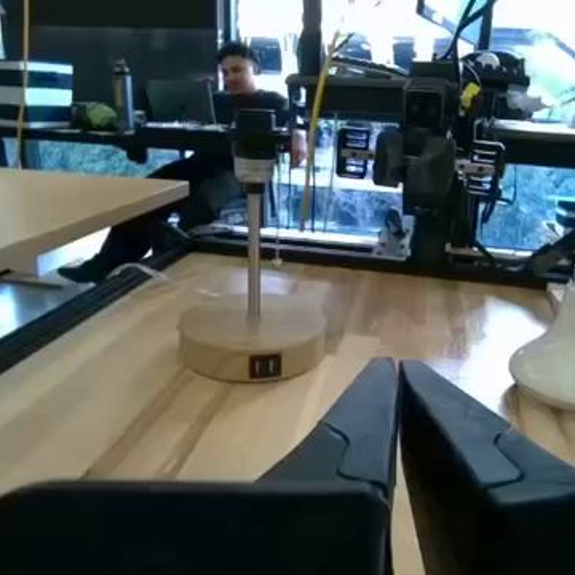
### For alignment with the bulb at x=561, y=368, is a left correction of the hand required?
no

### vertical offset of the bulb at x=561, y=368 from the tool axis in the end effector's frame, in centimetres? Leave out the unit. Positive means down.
15.1

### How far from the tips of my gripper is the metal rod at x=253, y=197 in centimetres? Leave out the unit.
37.4

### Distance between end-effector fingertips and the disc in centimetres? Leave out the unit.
34.5

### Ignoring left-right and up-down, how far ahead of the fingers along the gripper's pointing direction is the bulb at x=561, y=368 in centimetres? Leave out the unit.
28.7

